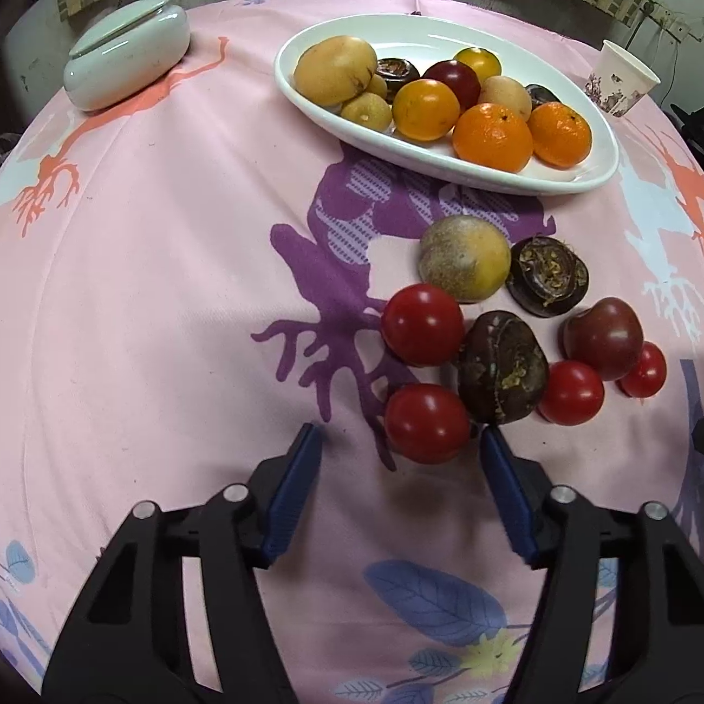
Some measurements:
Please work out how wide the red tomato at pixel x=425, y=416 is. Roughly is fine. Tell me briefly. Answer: Looks like 0.03 m.
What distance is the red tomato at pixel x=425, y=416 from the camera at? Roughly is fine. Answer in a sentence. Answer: It's about 0.11 m away.
